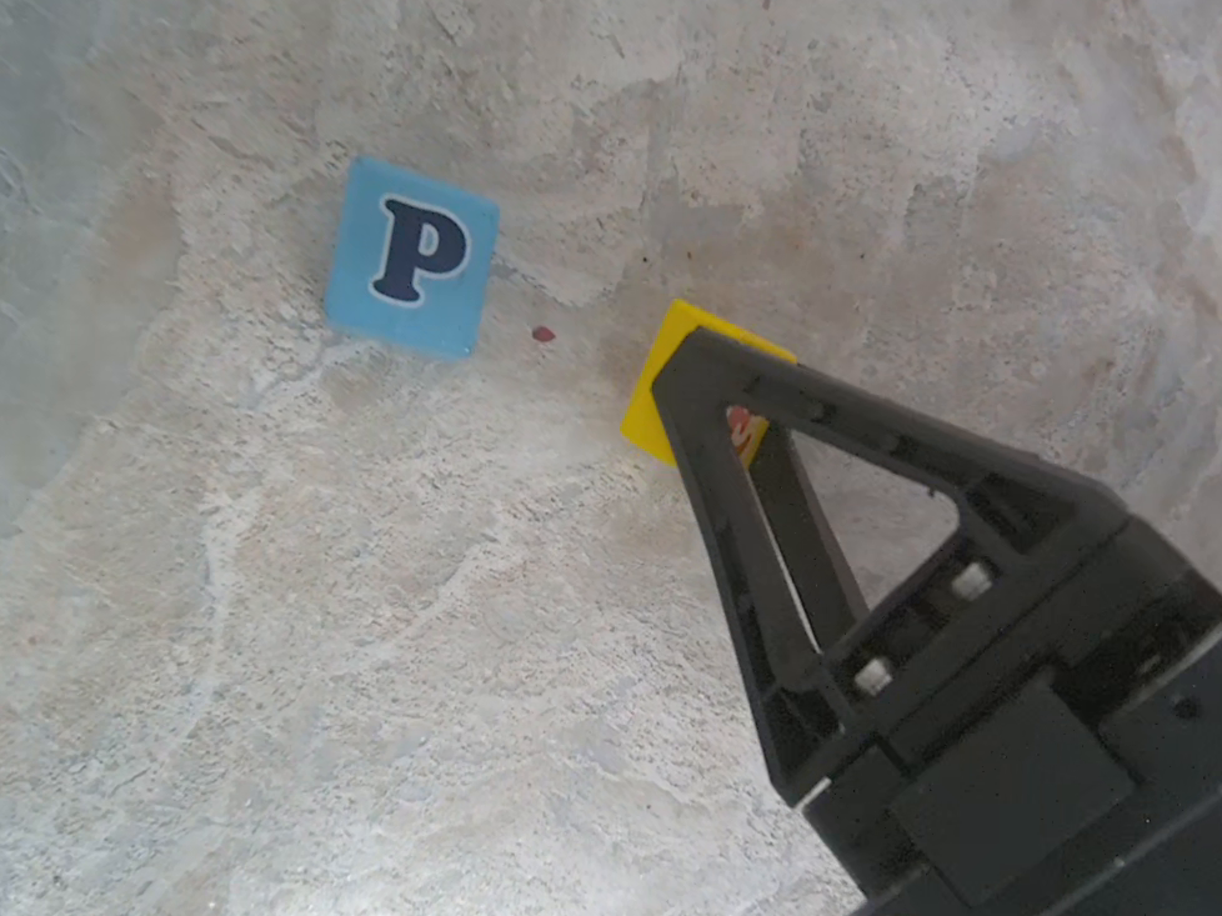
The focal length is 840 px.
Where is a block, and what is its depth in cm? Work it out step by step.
Position in the image: (419, 231)
Edge pixels: (337, 244), (489, 274)
Size in the image = √((489 − 337)² + (274 − 244)²) = 155 px
True size ≈ 2.8 cm
Depth = focal length × true size ÷ size in the image = 840 × 2.8 ÷ 155 = 15.2 cm
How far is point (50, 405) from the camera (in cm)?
15.4
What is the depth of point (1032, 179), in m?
0.223
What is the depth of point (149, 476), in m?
0.162
